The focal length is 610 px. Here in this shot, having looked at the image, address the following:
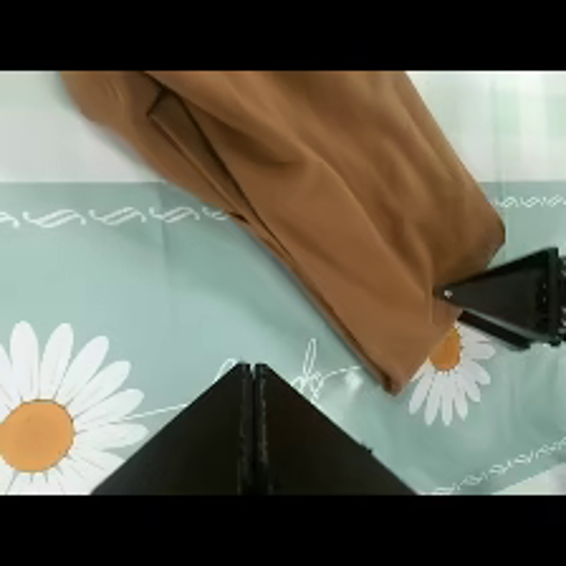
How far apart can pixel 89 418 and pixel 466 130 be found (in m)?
0.370

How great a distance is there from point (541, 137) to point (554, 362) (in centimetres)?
20.8

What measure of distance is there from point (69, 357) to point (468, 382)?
1.068 feet

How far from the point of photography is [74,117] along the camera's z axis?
32.9cm

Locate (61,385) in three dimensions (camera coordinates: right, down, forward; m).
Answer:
(-0.107, 0.049, 0.323)

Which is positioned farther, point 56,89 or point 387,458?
point 387,458

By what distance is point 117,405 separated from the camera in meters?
0.340

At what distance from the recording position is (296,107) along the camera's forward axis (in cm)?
37.9

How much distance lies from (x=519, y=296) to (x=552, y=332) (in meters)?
0.030

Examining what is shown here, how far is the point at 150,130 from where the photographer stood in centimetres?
33.4

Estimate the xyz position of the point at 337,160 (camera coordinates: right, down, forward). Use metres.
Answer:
(0.048, -0.086, 0.395)

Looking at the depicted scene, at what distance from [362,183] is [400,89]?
7.2cm

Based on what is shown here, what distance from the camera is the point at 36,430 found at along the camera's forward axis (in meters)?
0.316

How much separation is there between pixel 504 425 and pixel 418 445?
105 mm

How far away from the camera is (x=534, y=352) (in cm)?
54.8

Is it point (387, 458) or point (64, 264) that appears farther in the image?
point (387, 458)

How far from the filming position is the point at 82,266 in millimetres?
331

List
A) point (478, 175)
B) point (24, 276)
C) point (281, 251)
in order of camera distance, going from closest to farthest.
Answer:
point (24, 276)
point (281, 251)
point (478, 175)

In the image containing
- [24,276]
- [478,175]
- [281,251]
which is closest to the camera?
[24,276]

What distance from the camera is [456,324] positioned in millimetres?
491

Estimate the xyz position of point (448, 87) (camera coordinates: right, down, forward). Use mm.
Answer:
(148, -165, 487)

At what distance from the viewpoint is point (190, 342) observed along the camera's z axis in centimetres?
36.5

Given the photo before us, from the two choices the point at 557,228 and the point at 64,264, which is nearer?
the point at 64,264
